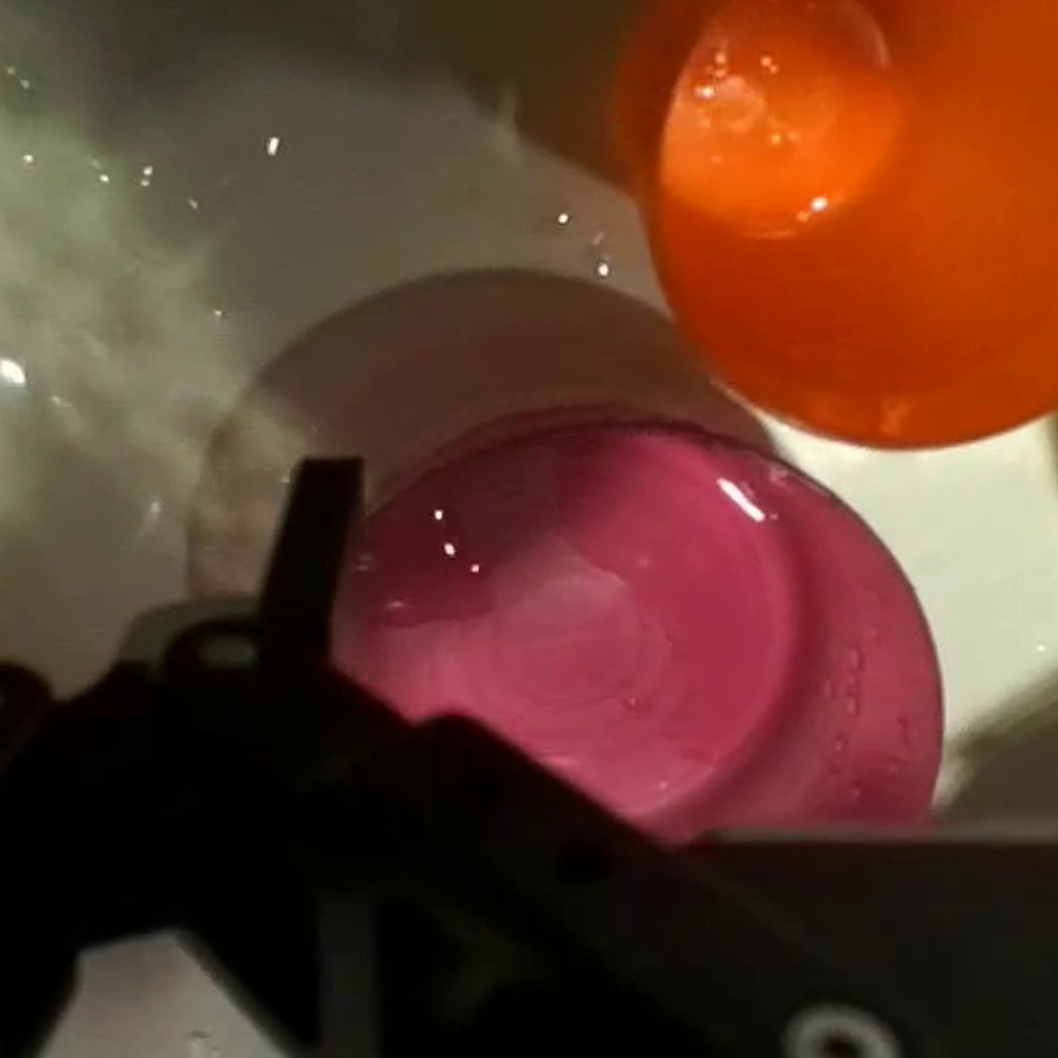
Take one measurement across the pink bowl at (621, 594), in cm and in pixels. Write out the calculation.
Physical size ≈ 11.1 cm
Edge pixels: (393, 493), (940, 751)
Apparent size = √((940 − 393)² + (751 − 493)²) = 605 px
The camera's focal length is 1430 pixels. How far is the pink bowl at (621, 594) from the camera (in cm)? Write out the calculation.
Depth = focal length × physical size / apparent size = 1430 × 11.1 / 605 = 26.2 cm
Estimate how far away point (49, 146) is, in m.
0.26
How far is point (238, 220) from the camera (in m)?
0.26
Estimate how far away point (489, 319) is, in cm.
27.3
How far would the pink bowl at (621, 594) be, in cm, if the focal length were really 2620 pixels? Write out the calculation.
Depth = focal length × physical size / apparent size = 2620 × 11.1 / 605 = 48.1 cm
